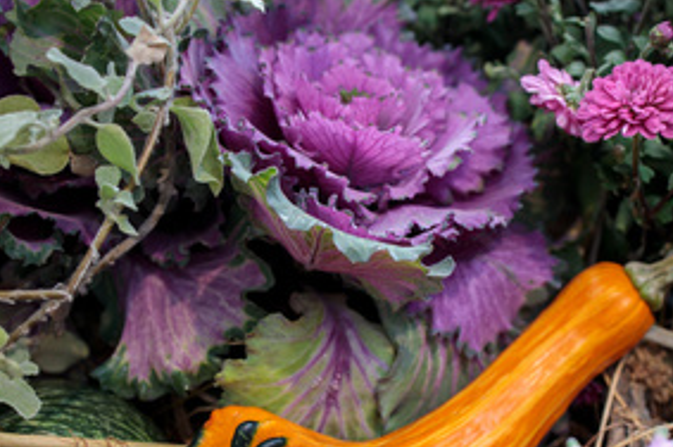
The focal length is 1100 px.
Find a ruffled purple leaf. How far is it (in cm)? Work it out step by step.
Location: (336, 243)
Edges: (234, 179), (436, 291)
Size in the image = sqrt((436 - 234)^2 + (291 - 179)^2) = 231 px
Physical size: about 8.5 cm
Depth = focal length * physical size / size in the image = 1100 * 8.5 / 231 = 40.5 cm
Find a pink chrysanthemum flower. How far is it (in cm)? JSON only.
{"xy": [636, 103], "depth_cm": 39.4}
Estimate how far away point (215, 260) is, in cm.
45.0
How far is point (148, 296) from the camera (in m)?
0.442
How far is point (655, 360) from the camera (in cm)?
48.8
